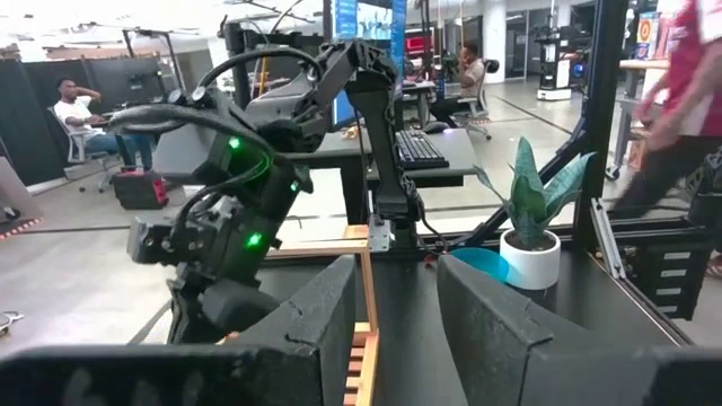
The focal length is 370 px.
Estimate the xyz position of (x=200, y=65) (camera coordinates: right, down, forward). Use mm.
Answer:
(-2105, -1808, 4655)

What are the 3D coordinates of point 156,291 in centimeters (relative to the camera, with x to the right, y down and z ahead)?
(-132.9, 54.1, 231.6)

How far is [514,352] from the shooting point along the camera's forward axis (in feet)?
0.20

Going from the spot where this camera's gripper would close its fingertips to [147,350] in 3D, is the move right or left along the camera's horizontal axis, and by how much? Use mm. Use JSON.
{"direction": "left", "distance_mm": 31}

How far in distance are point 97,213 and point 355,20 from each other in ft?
12.94

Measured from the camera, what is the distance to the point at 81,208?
3990 mm

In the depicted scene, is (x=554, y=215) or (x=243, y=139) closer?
(x=243, y=139)

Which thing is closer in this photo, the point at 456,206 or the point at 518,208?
the point at 518,208

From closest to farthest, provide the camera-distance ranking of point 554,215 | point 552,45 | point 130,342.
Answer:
point 554,215
point 130,342
point 552,45

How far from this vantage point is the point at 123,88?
383.6 centimetres

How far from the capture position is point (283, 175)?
337 mm

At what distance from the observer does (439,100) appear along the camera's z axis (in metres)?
3.95

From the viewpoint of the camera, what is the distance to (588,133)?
62.8 centimetres

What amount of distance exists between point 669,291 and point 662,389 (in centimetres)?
94.6

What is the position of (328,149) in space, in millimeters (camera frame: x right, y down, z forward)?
(-111, -179, 1144)

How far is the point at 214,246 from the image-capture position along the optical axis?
0.31 meters

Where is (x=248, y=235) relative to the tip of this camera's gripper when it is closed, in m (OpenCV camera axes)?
(-0.113, 0.006, 0.217)

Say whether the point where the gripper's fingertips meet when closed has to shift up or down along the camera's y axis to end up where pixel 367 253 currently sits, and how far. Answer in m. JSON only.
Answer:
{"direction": "down", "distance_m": 0.044}

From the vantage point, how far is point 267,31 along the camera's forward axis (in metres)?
1.16

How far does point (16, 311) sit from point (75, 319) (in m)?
0.50

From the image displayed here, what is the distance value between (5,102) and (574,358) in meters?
5.96

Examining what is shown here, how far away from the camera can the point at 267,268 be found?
0.78 metres

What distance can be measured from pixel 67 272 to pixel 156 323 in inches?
48.53

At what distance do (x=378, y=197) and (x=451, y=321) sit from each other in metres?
0.64

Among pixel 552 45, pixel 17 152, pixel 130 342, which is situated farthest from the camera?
pixel 552 45

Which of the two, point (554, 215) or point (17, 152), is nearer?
point (554, 215)

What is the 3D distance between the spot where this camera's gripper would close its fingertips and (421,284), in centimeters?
58.6
